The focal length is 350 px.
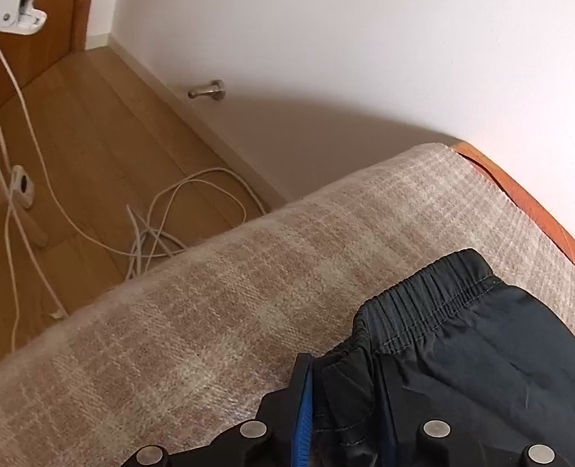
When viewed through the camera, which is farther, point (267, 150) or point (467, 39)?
point (267, 150)

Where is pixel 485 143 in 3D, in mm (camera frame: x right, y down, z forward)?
(236, -118, 365)

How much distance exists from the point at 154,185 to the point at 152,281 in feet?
1.847

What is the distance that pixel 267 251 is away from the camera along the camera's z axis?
157 millimetres

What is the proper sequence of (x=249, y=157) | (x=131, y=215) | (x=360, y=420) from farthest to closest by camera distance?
(x=249, y=157), (x=131, y=215), (x=360, y=420)

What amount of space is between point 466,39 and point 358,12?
16.1 cm

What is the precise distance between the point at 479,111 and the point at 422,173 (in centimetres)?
20.1

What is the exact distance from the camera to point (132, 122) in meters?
0.753

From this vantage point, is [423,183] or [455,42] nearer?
[423,183]

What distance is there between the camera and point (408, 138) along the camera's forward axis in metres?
0.439

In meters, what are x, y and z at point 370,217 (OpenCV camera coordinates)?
(0.047, -0.010, 0.195)

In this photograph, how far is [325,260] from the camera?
0.535 ft

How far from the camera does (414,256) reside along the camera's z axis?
184 mm

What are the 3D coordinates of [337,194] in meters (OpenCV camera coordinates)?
(0.029, -0.023, 0.202)

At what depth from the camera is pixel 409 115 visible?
1.395 feet

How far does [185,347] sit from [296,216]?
0.297 feet

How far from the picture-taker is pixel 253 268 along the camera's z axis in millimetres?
149

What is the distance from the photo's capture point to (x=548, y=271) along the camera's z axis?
8.77 inches

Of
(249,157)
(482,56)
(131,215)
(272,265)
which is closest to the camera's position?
(272,265)

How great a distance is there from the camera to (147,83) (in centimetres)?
88.1

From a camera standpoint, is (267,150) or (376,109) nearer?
(376,109)

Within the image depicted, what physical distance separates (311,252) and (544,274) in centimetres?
19.9

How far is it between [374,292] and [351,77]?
0.402 m
